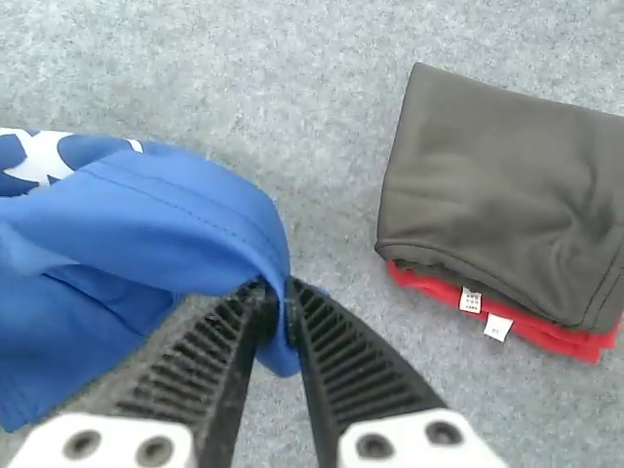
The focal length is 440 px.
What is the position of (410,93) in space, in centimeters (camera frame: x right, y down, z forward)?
(7.4, -9.6, 31.3)

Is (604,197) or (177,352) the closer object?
(177,352)

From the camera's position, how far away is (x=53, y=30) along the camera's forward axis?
1.079ft

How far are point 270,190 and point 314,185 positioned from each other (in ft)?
0.10

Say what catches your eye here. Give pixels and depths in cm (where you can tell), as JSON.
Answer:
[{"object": "olive shirt", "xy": [496, 184], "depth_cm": 28.6}, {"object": "folded red shirt", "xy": [547, 336], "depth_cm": 29.9}, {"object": "blue shirt", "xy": [146, 224]}]

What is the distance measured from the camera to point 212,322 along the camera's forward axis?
4.36 inches

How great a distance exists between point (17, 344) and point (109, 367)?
0.164 feet

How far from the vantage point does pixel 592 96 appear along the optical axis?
13.67 inches

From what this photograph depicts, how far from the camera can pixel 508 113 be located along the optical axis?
30.2 cm

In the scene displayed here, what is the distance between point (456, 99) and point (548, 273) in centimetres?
13.0

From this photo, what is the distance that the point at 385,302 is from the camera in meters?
0.31

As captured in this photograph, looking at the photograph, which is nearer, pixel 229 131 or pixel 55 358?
pixel 55 358

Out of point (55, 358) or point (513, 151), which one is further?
point (513, 151)

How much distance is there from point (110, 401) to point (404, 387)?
0.186 ft

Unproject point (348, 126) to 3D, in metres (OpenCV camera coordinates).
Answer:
(0.031, -0.077, 0.331)

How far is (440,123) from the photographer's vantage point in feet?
1.00

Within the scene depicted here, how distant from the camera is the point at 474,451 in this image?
0.237 ft

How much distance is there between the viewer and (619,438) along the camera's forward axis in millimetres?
307
